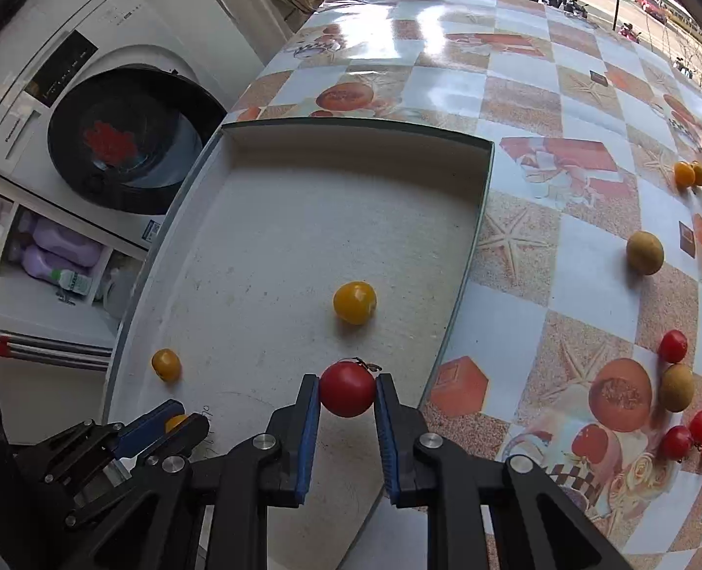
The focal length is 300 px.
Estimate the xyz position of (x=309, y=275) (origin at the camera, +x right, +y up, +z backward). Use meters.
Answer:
(-0.025, 0.006, -0.180)

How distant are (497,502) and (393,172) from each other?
184mm

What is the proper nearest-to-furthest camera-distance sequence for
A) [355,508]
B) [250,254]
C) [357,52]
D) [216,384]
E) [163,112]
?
[355,508] → [216,384] → [250,254] → [357,52] → [163,112]

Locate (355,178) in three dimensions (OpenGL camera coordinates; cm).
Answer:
(0.3, 7.1, -19.3)

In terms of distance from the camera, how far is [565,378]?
12.4 cm

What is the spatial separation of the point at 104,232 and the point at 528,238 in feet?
3.207

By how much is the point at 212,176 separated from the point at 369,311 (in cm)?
17.8

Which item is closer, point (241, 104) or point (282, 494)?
point (282, 494)

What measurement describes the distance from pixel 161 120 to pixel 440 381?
783 mm

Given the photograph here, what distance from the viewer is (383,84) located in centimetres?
22.2

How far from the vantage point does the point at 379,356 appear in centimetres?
15.5

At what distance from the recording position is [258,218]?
0.208 meters

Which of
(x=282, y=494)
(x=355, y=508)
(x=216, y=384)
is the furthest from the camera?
(x=216, y=384)

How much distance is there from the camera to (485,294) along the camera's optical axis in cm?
15.1

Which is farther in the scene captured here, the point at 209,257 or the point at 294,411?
the point at 209,257

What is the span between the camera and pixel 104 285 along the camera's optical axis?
73.3 centimetres

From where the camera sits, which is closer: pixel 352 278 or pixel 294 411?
pixel 294 411

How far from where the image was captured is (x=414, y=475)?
65 mm

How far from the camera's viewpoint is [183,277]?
0.711 ft

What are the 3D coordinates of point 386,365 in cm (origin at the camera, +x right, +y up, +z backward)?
(1.9, -4.2, -15.3)

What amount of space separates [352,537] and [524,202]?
0.731 ft

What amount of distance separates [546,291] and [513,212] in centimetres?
5.1

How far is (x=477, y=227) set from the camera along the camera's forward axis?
0.127 m
